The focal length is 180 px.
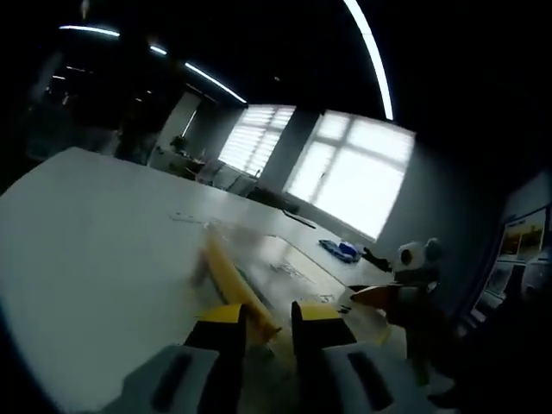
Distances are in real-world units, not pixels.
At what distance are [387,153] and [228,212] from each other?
8.387 feet

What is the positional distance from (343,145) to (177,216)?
9.473 ft

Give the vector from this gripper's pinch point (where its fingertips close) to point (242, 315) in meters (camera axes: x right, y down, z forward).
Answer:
(-0.016, 0.009, -0.024)

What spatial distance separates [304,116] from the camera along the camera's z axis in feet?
10.451

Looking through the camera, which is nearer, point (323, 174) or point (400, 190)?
point (400, 190)

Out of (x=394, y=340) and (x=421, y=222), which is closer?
(x=394, y=340)

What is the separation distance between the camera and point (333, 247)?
3.133 ft

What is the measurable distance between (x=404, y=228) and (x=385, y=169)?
0.880 m

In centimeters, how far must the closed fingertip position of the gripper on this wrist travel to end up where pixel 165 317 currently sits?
12.9

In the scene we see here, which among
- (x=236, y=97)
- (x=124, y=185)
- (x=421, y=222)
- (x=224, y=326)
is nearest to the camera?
(x=224, y=326)

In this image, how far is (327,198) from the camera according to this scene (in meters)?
2.714

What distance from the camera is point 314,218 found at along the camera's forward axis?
9.136 ft

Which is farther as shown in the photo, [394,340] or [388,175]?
[388,175]

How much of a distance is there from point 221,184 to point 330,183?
5.899 feet

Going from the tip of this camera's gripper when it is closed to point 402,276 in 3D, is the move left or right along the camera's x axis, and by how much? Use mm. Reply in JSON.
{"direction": "right", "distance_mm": 218}

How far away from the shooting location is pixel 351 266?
0.807 m

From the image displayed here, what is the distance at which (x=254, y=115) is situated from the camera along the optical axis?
13.715 ft

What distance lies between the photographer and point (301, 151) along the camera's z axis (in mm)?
3097

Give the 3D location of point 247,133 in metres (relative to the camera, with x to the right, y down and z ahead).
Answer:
(-0.655, -2.133, 4.197)

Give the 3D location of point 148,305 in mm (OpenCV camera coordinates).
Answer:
(-137, 96, 150)

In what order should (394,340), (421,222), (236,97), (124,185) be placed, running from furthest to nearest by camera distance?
(236,97), (421,222), (124,185), (394,340)

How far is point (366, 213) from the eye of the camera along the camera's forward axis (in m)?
2.308

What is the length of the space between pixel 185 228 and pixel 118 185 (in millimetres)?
270

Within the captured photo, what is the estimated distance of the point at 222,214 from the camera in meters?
0.647

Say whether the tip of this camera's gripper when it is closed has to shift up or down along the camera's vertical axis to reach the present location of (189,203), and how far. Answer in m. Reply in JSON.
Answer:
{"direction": "up", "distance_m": 0.099}

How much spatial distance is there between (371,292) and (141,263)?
1.024 feet

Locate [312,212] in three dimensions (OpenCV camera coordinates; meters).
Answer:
(0.617, -0.090, 2.818)
